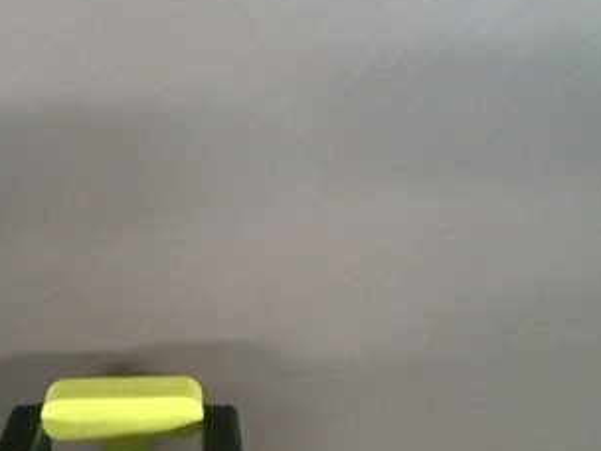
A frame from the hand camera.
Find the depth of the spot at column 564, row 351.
That's 7.7 inches.
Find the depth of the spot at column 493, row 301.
That's 7.5 inches.
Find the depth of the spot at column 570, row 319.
That's 7.6 inches.
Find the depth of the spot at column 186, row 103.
That's 6.7 inches.
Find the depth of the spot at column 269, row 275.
That's 7.1 inches.
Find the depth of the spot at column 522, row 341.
That's 7.6 inches.
